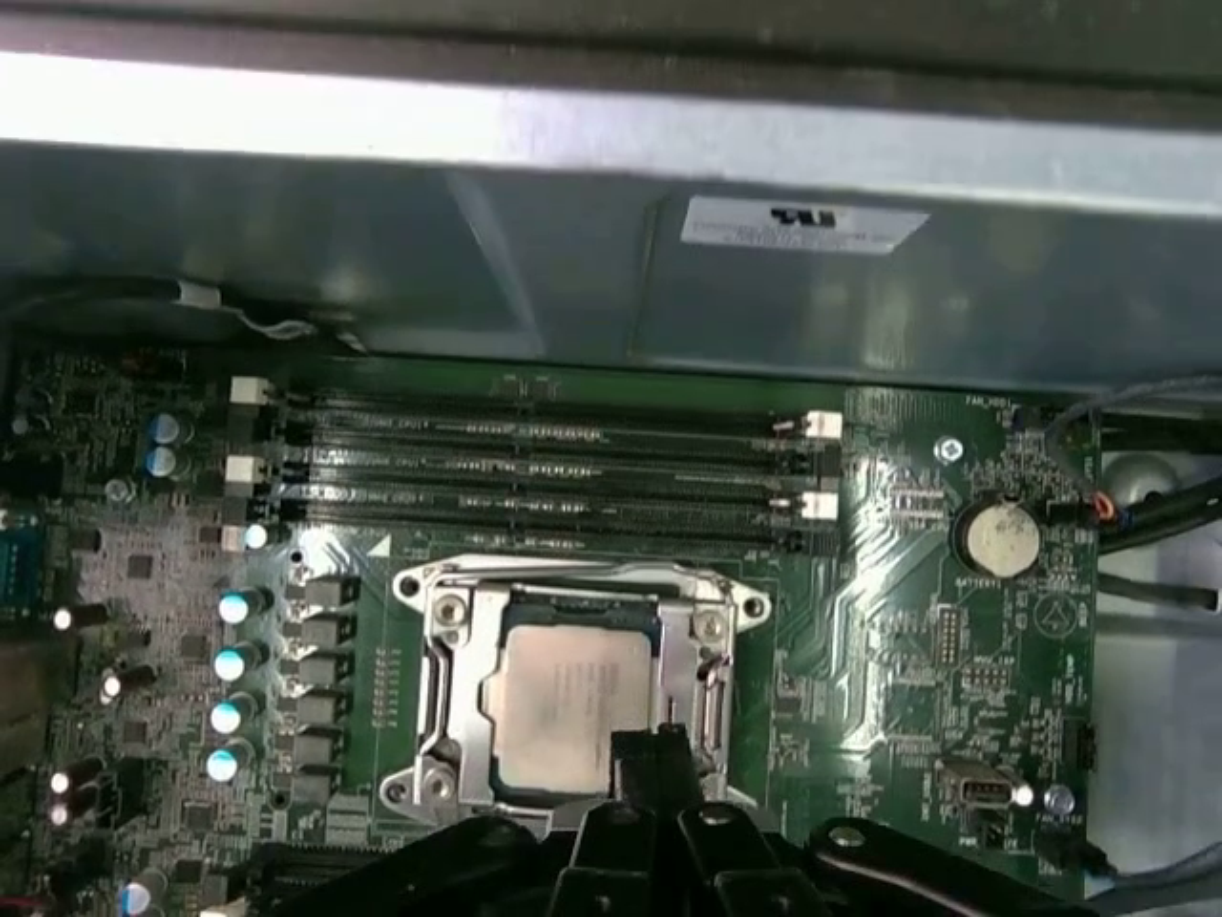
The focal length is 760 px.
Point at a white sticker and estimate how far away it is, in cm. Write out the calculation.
Location: (718, 220)
Endpoints: (687, 219), (913, 232)
Span in pixels = √((913 - 687)² + (232 - 219)²) = 226 px
Actual span ≈ 3.0 cm
Distance from the camera = focal length × actual span / span in pixels = 760 × 3.0 / 226 = 10.1 cm
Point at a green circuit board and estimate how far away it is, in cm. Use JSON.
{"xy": [902, 660], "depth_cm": 20.8}
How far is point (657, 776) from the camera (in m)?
0.132
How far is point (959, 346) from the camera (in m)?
0.163
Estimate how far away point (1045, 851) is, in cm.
20.5
